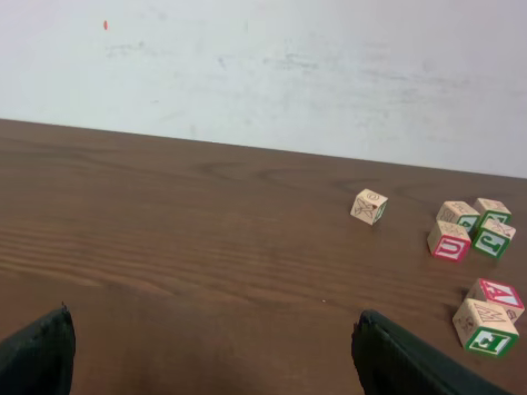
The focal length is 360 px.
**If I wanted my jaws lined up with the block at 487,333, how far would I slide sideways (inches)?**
Right: 8.6 inches

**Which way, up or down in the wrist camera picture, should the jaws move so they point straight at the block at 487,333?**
Down

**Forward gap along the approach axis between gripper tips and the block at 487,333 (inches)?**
5.5 inches

